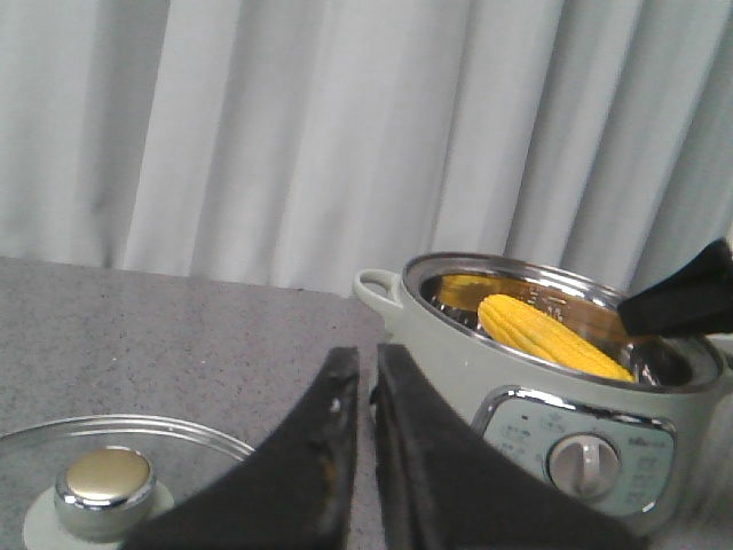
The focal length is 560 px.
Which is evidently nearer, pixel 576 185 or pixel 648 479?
pixel 648 479

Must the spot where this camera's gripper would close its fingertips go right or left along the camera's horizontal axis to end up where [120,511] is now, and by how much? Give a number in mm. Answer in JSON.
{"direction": "left", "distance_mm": 118}

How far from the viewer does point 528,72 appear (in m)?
0.69

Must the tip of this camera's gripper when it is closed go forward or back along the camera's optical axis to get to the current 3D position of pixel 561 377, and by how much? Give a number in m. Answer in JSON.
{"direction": "forward", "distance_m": 0.217}

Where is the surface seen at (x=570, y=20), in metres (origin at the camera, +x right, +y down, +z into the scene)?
(0.254, -0.290, 0.712)

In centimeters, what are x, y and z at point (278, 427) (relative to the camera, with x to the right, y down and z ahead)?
(-1.3, 2.5, 8.0)

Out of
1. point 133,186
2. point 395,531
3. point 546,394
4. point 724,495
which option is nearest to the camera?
point 395,531

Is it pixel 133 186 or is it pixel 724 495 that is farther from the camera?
pixel 133 186

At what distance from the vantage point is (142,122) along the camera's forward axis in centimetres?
65.5

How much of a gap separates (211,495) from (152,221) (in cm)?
66.5

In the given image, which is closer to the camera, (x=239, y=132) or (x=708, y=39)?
(x=239, y=132)

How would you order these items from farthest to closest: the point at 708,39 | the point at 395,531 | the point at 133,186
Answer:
the point at 708,39, the point at 133,186, the point at 395,531

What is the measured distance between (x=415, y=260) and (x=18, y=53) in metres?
0.47

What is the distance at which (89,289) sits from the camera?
2.039 ft

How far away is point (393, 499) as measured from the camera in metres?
0.08

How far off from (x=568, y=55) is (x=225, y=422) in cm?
59.9

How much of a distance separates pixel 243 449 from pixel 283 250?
1.100 feet

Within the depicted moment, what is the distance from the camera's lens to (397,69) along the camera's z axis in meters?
0.65

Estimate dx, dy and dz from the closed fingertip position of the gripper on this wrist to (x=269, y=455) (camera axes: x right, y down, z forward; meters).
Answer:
(-0.012, -0.007, -0.044)

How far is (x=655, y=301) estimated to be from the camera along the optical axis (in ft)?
1.16

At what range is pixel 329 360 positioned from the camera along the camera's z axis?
103 millimetres

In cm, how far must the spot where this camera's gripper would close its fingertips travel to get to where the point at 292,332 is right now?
51.4

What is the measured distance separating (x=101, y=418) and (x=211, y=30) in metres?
0.41

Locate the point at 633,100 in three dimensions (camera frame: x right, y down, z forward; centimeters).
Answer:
(35.2, -20.1, 75.2)

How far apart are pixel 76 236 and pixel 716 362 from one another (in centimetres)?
65.1

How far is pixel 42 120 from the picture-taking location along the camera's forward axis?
2.045 ft

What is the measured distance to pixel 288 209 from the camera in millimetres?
715
